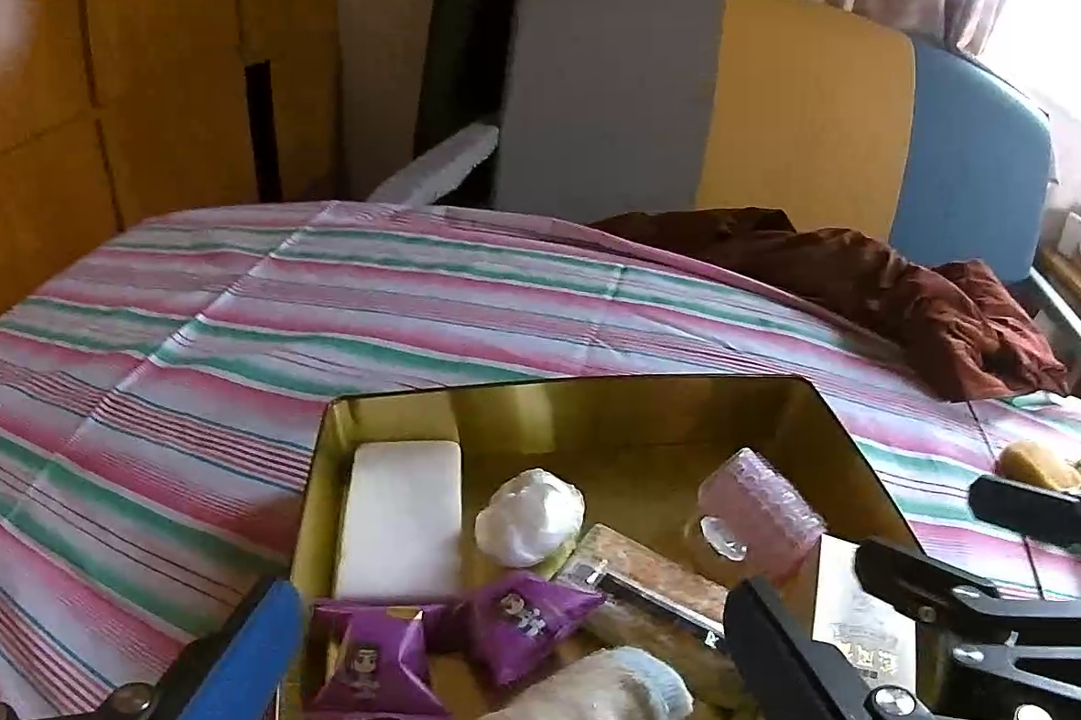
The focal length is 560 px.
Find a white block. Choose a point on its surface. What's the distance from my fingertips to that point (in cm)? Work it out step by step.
Where the fingertips would meet: at (508, 568), depth ≈ 13.1 cm
White block: at (404, 498), depth ≈ 27.4 cm
Ahead = object depth - fingertip depth = 27.4 - 13.1 = 14.3 cm
Right of the fingertips ≈ -5.2 cm
Down from the fingertips ≈ 0.3 cm
Total distance = sqrt(ahead^2 + right^2 + down^2) = sqrt(14.3^2 + (-5.2)^2 + 0.3^2) = 15.2 cm
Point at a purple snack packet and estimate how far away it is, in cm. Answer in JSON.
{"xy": [515, 617], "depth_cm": 20.7}
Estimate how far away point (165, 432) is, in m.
0.326
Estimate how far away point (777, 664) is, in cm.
8.4
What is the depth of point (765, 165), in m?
0.842
